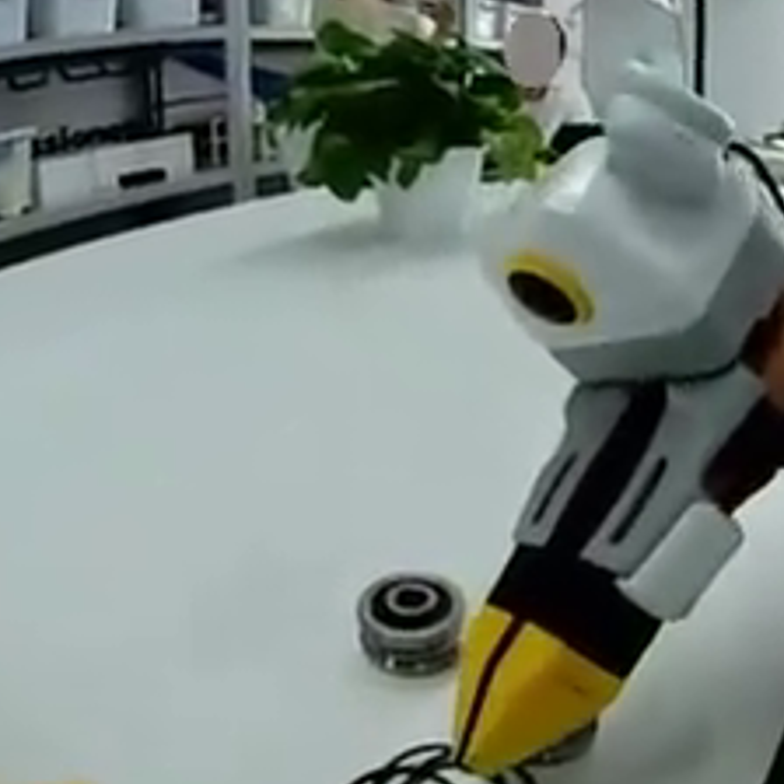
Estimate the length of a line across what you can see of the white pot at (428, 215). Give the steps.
Physical span ~ 12.9 cm
Edges: (379, 196), (477, 196)
Span in pixels = 477 - 379 = 98 px
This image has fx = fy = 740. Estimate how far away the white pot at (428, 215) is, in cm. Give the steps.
Depth = focal length * physical span / span in pixels = 740 * 12.9 / 98 = 97.4 cm
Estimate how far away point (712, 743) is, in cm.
24.1
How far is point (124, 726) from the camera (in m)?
0.237
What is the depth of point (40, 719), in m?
0.234
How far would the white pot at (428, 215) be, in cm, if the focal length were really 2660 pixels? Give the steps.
Depth = focal length * physical span / span in pixels = 2660 * 12.9 / 98 = 350.1 cm
